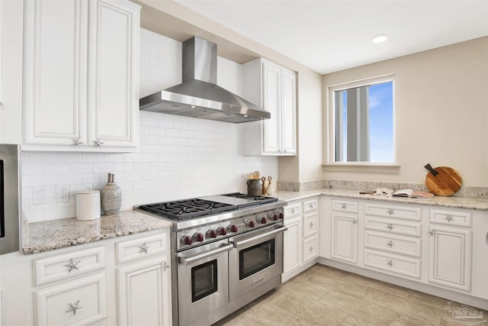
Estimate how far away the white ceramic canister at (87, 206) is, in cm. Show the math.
Endpoints: (88, 188), (88, 220)
Physical size ≈ 23.4 cm
Size in pixels = 220 - 188 = 32 px
Focal length ≈ 270 px
Distance = focal length · physical size / size in pixels = 270 · 23.4 / 32 = 197.4 cm
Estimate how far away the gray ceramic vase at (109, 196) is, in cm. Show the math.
Endpoints: (109, 172), (110, 214)
Physical size ≈ 33.3 cm
Size in pixels = √((110 - 109)² + (214 - 172)²) = 42 px
Distance = focal length · physical size / size in pixels = 270 · 33.3 / 42 = 214.1 cm
